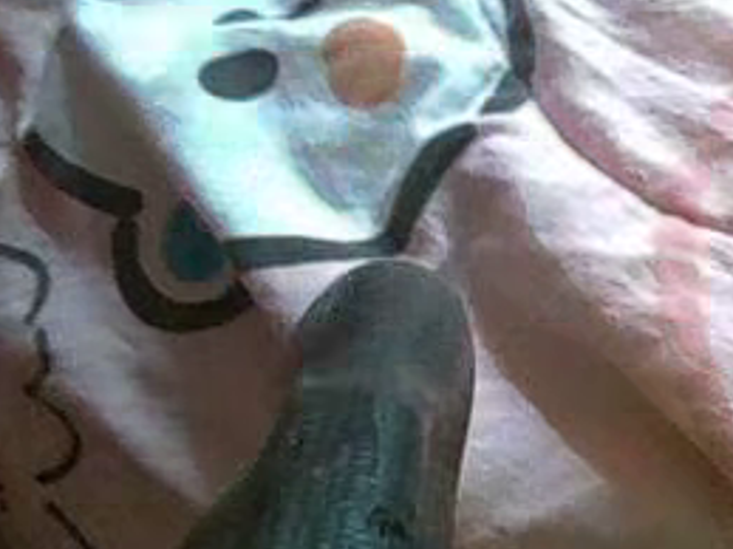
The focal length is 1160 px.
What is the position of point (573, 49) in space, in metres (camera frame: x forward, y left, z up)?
(0.308, -0.056, 0.061)

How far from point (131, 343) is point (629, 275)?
15.6 cm

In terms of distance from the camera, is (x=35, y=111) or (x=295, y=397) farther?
(x=35, y=111)

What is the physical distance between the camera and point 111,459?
0.358 meters

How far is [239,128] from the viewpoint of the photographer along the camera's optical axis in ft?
1.079

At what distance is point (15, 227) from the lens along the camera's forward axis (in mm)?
390

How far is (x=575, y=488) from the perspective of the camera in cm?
26.9

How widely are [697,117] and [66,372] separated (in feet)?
0.664

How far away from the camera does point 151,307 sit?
1.136 ft

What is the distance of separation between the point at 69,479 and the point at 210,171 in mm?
117

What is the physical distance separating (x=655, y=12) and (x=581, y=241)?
0.074 meters

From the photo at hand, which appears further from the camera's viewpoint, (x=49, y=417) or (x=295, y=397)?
(x=49, y=417)

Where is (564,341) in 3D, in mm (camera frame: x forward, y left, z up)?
(272, -48, -16)

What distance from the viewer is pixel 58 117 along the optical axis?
0.376 metres

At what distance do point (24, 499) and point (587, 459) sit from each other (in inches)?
8.11

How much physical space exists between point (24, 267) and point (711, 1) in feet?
0.748

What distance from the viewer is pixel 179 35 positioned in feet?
1.164

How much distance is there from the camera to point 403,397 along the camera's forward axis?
0.255 feet

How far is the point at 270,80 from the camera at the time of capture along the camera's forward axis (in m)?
0.335

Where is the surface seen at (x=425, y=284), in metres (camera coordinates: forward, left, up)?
(0.099, -0.005, -0.001)
